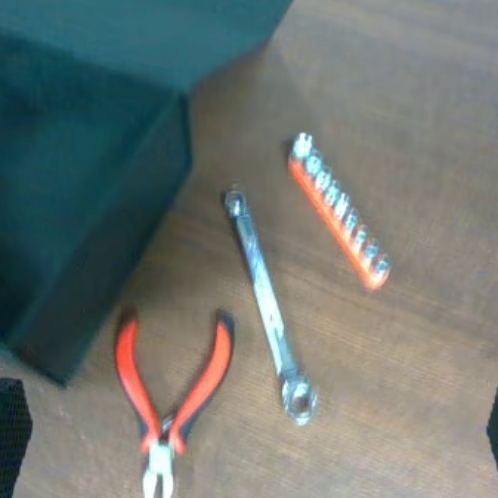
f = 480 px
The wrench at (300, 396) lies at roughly 29.0 centimetres from the camera.
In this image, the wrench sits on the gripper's right.
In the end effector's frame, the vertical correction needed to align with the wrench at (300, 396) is 14.1 centimetres down.
